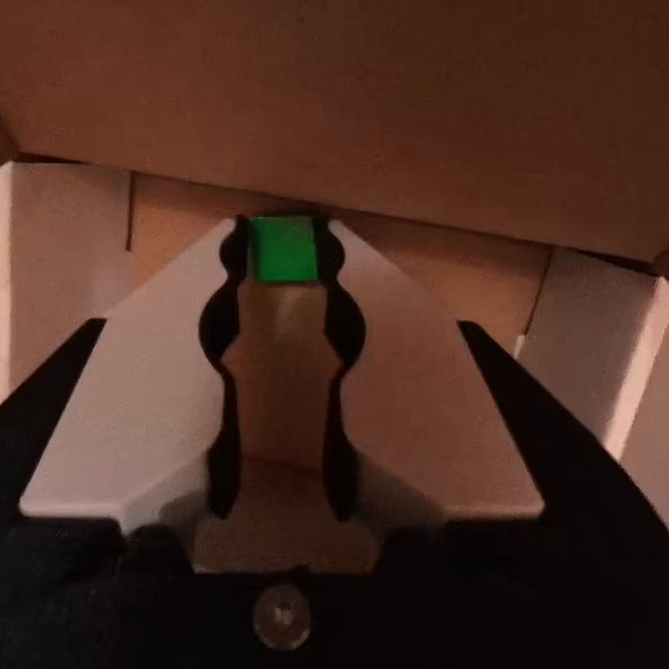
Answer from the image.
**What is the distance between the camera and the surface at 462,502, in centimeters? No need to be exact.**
about 7 cm

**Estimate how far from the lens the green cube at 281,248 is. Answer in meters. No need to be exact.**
about 0.15 m

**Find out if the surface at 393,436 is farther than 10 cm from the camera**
no

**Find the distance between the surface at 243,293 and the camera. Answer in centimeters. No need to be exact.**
about 18 cm

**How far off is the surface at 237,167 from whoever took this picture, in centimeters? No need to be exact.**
about 11 cm

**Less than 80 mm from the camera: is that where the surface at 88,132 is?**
no

